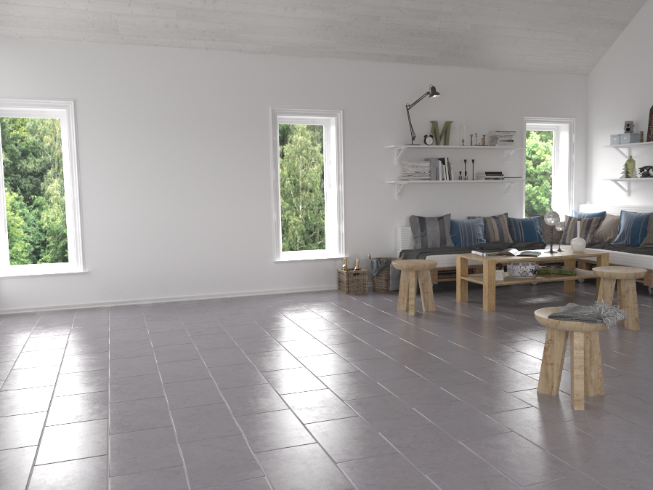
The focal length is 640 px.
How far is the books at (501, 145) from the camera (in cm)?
809.0
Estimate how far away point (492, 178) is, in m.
8.051
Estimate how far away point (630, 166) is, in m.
7.746
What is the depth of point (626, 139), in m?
7.848
